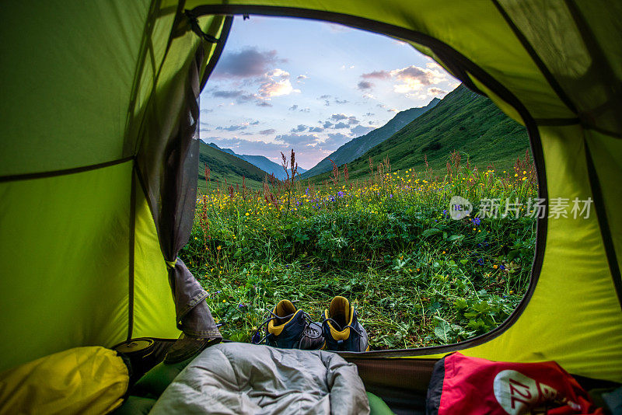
the hiking boot at pixel [291, 329] est. width = 11.5 centimeters
